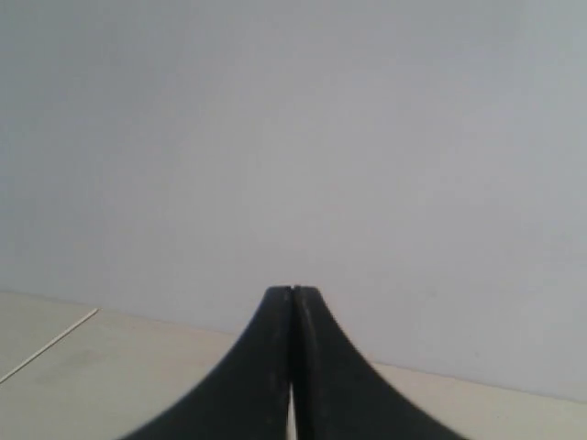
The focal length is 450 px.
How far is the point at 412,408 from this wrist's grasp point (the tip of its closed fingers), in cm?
5.5

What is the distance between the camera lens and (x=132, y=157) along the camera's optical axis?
66.9 centimetres

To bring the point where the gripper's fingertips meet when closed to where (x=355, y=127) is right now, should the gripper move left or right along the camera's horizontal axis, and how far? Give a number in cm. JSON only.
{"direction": "right", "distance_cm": 8.5}

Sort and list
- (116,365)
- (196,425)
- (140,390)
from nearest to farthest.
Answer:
(196,425), (140,390), (116,365)

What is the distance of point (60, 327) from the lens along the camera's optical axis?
680mm

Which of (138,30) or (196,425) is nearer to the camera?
(196,425)

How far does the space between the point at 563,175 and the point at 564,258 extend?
0.12 m

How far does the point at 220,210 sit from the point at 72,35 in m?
0.32

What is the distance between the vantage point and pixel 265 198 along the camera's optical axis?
2.160 feet

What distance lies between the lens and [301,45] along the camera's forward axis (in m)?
0.60

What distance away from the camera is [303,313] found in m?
0.10

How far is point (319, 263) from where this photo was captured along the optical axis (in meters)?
0.67

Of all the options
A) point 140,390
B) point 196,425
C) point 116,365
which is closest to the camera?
point 196,425

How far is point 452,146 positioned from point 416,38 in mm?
148

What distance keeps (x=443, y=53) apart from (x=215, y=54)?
0.976 feet

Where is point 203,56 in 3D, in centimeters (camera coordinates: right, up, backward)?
(-12.1, 19.5, -61.7)

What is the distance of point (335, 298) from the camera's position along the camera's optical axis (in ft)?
2.25

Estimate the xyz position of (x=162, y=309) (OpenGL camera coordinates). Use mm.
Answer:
(-207, -176, -727)

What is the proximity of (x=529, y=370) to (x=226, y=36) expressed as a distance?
0.65 metres

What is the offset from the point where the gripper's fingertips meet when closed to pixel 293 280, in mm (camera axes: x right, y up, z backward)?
(0, -91, -566)

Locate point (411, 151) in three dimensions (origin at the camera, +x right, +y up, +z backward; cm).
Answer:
(16.2, 6.5, -61.4)

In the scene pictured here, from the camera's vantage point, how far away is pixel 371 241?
655mm

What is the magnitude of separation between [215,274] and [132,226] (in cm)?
14.8

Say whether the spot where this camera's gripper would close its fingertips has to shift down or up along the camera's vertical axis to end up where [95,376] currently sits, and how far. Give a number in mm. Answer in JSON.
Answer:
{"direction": "down", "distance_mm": 191}

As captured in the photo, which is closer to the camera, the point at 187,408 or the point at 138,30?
the point at 187,408

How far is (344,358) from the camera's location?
0.268ft

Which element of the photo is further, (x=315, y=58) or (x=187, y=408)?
(x=315, y=58)
